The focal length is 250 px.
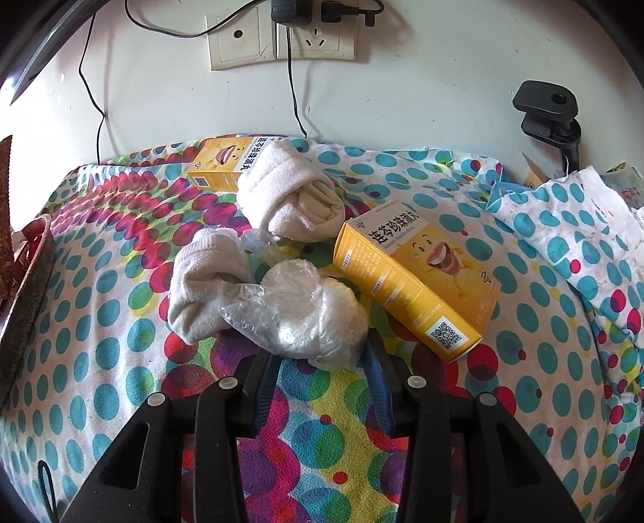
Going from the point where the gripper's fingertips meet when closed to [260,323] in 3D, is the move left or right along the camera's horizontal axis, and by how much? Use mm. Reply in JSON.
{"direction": "left", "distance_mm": 27}

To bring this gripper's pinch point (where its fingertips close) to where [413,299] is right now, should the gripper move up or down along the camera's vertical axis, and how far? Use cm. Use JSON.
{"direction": "up", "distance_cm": 2.4}

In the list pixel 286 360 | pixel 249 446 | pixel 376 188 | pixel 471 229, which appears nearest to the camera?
pixel 249 446

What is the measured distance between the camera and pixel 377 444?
0.303 feet

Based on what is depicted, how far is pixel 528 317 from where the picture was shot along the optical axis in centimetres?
13.0

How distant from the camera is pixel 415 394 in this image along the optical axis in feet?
0.225

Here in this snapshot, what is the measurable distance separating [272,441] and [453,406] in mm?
81

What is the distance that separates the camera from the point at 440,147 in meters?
0.254

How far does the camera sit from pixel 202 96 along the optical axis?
23.2cm

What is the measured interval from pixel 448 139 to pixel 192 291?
30.9 cm

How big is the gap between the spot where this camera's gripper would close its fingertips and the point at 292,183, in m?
0.091

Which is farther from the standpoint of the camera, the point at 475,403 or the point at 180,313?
the point at 180,313

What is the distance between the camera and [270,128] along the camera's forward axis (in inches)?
10.57

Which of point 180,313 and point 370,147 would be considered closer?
point 180,313

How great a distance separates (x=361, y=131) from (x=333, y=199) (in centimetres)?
16.7

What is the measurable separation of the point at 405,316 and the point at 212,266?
0.314 ft

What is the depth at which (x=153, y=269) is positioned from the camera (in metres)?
0.160

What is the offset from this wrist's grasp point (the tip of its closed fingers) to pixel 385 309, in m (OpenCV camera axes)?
(0.034, -0.016, 0.002)

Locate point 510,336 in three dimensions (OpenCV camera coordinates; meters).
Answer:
(0.124, 0.041, 0.123)

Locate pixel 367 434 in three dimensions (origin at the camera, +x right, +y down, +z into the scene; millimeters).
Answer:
(21, 75, 96)

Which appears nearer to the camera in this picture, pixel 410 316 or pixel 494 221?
pixel 410 316

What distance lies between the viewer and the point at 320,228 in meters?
0.141

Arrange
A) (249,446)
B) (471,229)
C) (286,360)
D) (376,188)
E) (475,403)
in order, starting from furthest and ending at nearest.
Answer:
1. (376,188)
2. (471,229)
3. (286,360)
4. (249,446)
5. (475,403)

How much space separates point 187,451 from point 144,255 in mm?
156

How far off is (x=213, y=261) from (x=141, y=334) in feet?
0.270

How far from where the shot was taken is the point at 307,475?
3.30 inches

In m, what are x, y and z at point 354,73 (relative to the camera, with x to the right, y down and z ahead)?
(0.036, -0.218, 0.204)
